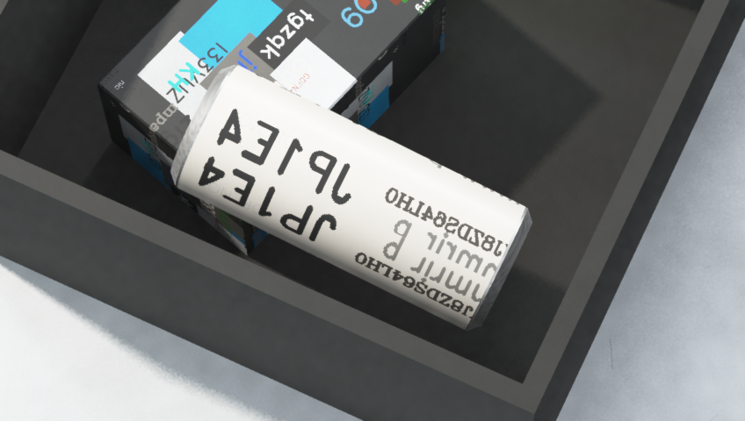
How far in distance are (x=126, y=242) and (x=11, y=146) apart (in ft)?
0.411

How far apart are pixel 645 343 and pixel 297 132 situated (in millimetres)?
188

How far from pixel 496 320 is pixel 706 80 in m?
0.131

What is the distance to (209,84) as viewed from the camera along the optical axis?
119.9cm

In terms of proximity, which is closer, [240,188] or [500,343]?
[240,188]

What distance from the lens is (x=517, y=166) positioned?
1.256 metres

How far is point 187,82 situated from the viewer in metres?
1.199

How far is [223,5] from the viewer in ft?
3.969

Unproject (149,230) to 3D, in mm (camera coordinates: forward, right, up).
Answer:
(1125, -83, -7)

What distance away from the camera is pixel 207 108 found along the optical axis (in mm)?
1139

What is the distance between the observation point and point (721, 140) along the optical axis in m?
1.262

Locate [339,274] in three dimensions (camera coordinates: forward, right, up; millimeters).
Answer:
(1241, -14, -26)

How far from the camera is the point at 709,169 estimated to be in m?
1.258

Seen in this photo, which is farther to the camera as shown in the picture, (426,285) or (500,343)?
(500,343)

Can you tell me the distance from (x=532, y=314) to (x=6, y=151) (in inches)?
8.96

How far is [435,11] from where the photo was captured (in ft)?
4.012
